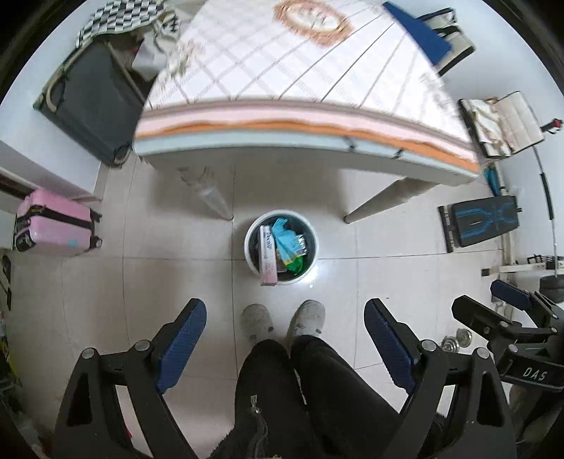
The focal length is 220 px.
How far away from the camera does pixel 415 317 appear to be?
980mm

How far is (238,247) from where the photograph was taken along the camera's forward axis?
0.922 meters

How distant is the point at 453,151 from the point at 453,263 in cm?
110.3

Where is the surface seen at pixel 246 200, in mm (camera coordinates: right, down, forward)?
(-167, -185, 952)

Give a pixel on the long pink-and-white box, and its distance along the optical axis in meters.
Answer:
(268, 256), 0.660 meters

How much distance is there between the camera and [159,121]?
0.816 ft

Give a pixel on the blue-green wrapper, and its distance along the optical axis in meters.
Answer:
(289, 247), 0.703 meters

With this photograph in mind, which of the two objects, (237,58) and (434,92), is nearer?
(237,58)

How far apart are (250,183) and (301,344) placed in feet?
2.344

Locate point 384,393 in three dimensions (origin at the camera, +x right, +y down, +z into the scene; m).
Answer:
(0.562, 0.850, 0.909)

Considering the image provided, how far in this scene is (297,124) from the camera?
266mm

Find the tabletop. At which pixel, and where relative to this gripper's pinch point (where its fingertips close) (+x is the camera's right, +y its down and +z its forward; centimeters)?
(300, 64), offset (2.8, -33.7, 15.0)

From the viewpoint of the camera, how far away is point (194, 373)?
828 mm

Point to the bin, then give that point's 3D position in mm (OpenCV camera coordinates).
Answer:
(249, 247), at (-111, 20, 704)

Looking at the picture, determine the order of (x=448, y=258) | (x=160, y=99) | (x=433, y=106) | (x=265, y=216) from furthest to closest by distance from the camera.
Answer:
1. (x=448, y=258)
2. (x=265, y=216)
3. (x=433, y=106)
4. (x=160, y=99)

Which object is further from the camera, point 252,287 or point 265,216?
point 252,287

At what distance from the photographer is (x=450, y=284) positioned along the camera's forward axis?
1.038 metres

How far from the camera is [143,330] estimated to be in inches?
32.36

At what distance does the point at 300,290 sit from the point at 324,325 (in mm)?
196

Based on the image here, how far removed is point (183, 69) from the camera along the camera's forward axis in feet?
0.854

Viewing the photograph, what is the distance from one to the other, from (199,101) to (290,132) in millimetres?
149

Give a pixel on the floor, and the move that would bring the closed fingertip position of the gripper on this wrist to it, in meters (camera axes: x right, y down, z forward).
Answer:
(176, 268), offset (-0.475, 0.086, 0.750)
